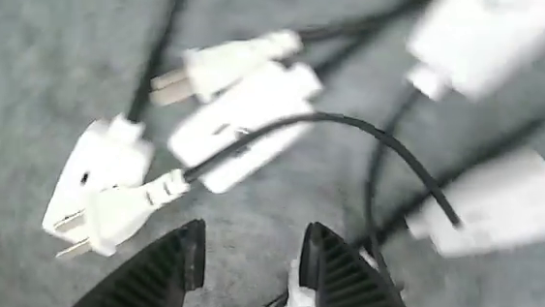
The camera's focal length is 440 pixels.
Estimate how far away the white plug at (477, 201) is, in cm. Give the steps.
Physical size ≈ 3.4 cm
Edges: (470, 171), (490, 250)
Apparent size = √((490 − 470)² + (250 − 171)²) = 81 px
Distance = focal length × physical size ÷ apparent size = 440 × 3.4 ÷ 81 = 18.5 cm
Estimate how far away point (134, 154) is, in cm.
16.6
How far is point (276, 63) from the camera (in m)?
0.15
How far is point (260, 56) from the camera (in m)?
0.15
